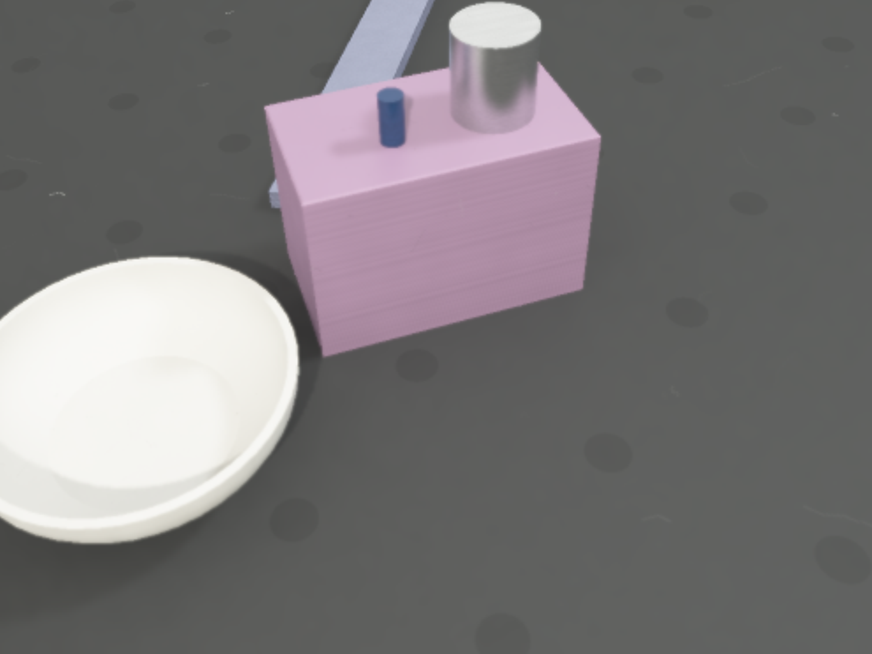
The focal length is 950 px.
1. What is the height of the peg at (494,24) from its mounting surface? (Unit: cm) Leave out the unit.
2.5
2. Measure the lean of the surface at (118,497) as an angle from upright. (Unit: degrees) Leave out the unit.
90
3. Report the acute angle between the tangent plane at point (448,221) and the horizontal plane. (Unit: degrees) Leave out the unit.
90
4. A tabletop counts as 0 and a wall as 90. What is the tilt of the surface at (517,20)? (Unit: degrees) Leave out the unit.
0
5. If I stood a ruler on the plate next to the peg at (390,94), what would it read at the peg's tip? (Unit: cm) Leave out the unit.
1.4
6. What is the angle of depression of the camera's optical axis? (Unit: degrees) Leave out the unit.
47
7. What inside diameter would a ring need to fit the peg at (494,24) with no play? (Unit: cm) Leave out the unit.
2.2
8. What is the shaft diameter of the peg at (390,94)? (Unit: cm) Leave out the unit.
0.7
